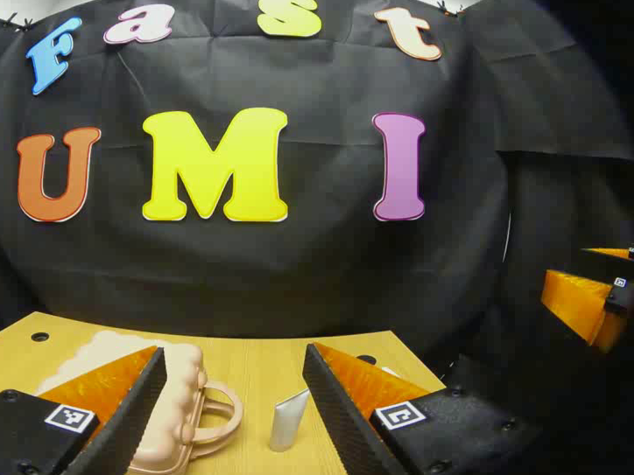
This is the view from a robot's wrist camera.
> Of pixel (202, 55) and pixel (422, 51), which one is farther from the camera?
pixel (422, 51)
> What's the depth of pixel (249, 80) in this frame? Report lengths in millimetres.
525 mm
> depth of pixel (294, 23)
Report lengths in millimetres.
514 mm
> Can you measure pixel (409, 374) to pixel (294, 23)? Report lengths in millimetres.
999 mm
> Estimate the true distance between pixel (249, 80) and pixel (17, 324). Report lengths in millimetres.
970 mm
